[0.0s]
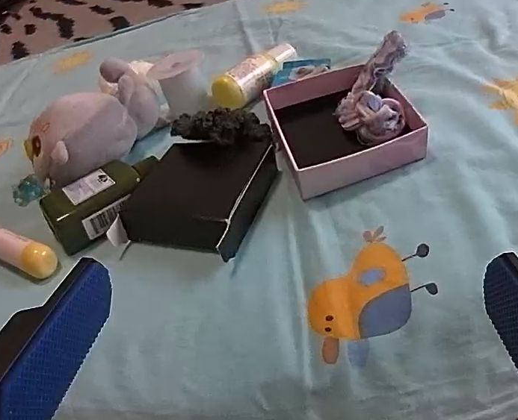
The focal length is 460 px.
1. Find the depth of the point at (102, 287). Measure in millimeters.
109mm.
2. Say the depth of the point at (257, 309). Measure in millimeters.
208mm.
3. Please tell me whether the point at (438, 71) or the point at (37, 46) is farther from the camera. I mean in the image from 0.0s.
The point at (37, 46).
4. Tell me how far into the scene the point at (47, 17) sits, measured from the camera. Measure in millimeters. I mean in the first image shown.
859mm.
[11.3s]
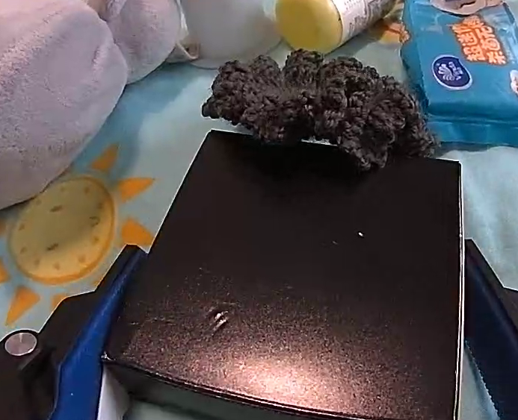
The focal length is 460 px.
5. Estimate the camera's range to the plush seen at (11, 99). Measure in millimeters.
104mm.
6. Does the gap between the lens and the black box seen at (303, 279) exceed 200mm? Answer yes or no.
No.
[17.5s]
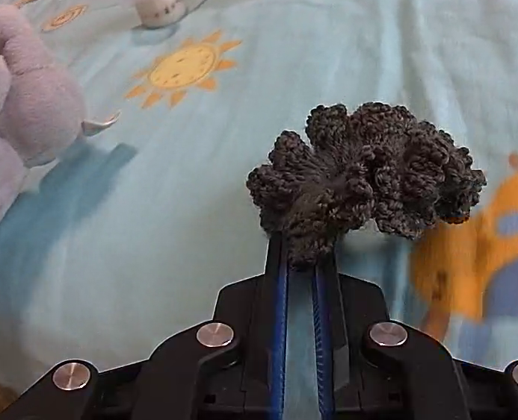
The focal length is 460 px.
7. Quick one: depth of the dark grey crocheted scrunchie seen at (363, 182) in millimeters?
111mm.
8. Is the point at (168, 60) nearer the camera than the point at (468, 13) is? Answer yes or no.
No.
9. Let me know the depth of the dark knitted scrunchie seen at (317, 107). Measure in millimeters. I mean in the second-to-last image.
103mm.
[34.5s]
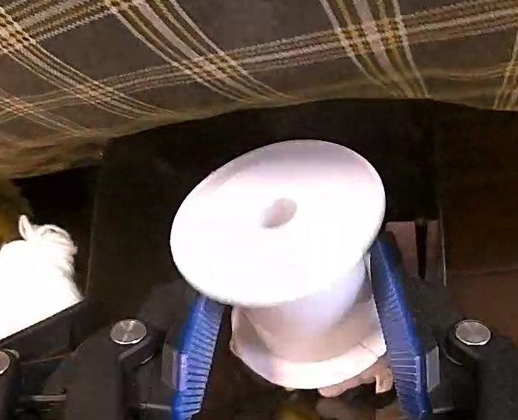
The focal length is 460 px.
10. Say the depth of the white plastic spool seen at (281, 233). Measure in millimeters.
95mm.
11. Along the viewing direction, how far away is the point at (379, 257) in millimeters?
105mm.
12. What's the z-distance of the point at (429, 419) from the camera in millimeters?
66mm.
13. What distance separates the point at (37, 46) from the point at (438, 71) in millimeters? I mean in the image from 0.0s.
658mm.
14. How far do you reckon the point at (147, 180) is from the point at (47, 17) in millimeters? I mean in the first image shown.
813mm.
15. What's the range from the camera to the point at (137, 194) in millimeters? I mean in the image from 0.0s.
257mm.
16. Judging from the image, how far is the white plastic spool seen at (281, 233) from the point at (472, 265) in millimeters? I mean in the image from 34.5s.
292mm.
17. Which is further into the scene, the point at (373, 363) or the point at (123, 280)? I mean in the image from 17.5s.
The point at (123, 280).
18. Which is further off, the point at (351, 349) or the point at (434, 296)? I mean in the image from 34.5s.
The point at (351, 349).
